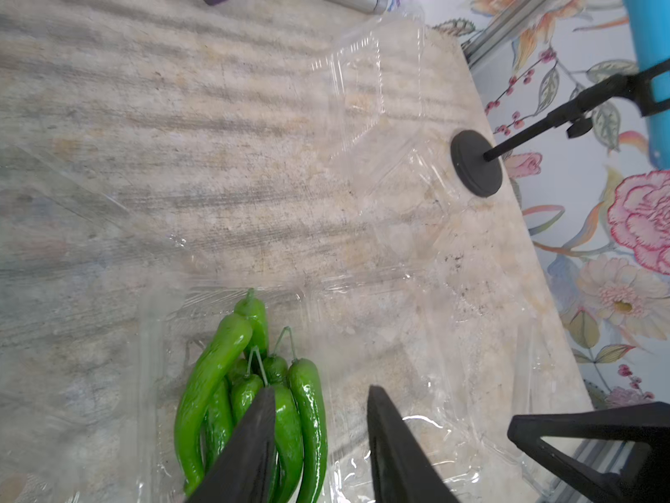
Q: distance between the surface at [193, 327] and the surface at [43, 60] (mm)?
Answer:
Approximately 228 mm
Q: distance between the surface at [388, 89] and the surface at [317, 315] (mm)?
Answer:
Approximately 335 mm
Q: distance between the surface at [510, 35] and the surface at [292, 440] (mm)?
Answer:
Approximately 751 mm
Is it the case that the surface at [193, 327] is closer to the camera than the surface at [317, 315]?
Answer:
Yes
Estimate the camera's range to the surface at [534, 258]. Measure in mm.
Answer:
Approximately 515 mm
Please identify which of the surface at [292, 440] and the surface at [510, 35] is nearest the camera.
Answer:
The surface at [292, 440]
